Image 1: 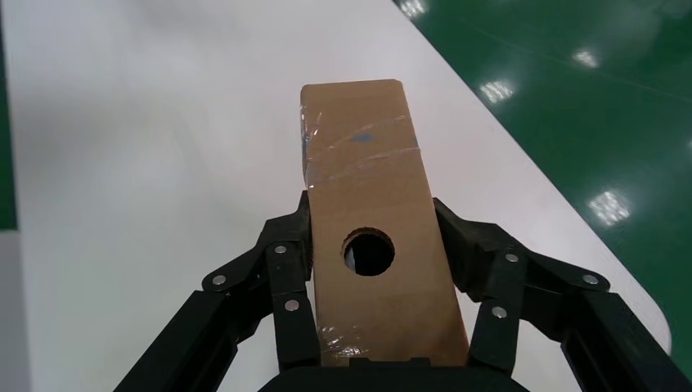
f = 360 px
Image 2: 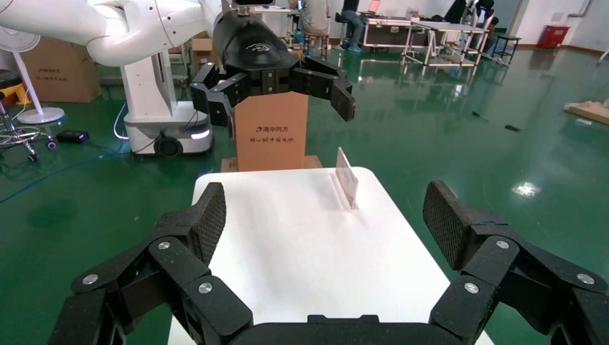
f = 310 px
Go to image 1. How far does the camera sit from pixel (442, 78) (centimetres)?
52.7 cm

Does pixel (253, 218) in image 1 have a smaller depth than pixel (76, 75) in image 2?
yes

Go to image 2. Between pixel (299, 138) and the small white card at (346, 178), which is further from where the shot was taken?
pixel (299, 138)

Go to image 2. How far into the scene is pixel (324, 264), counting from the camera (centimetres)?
70.0 cm

